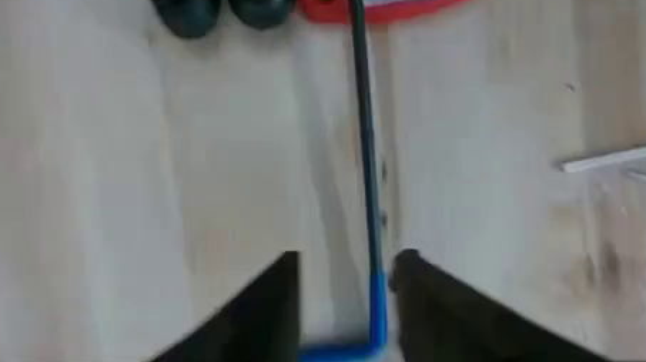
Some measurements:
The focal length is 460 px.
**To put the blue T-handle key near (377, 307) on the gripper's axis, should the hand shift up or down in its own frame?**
Down

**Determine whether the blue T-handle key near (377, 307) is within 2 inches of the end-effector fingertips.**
No

